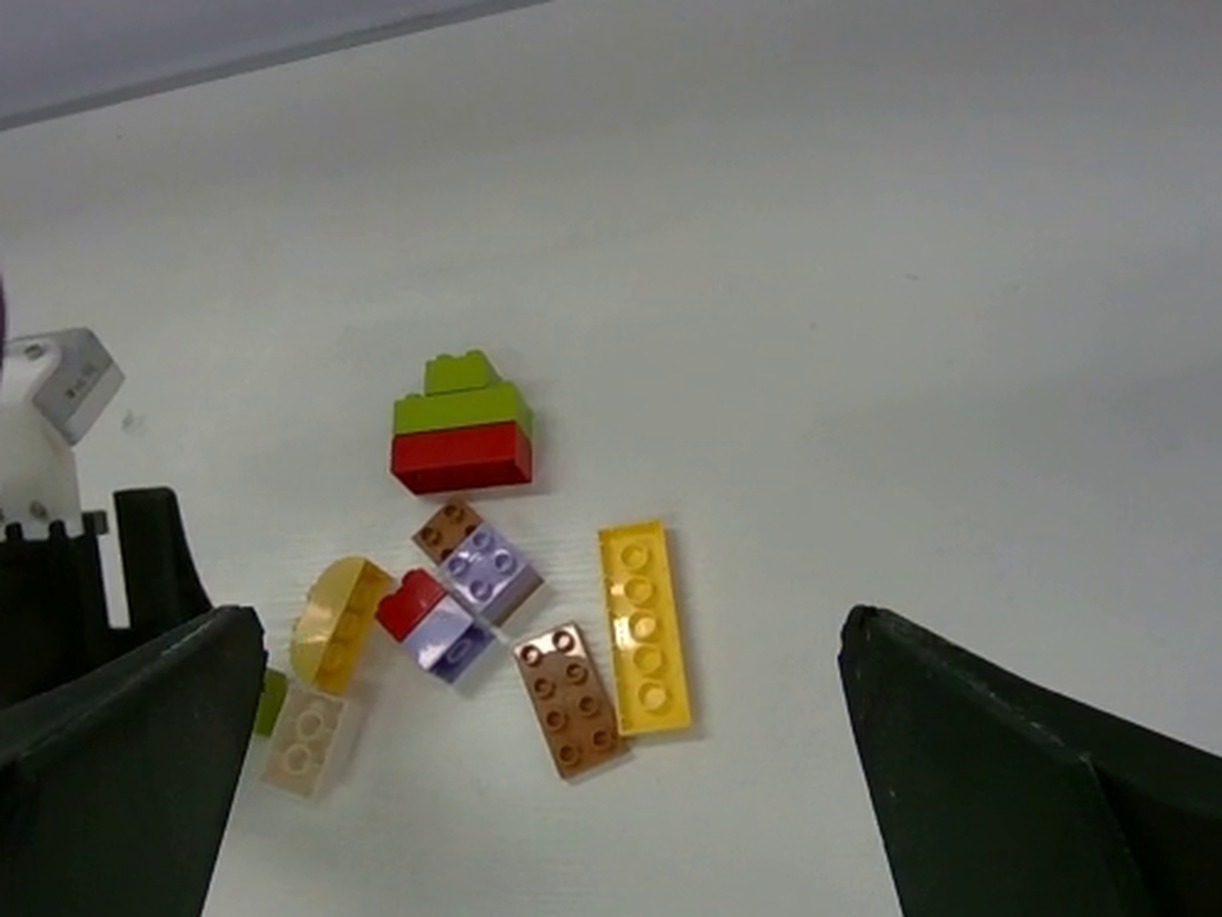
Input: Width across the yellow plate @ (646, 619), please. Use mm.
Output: ~31 mm
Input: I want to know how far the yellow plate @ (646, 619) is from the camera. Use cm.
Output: ~44 cm
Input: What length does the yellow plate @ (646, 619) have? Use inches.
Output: ~4 in
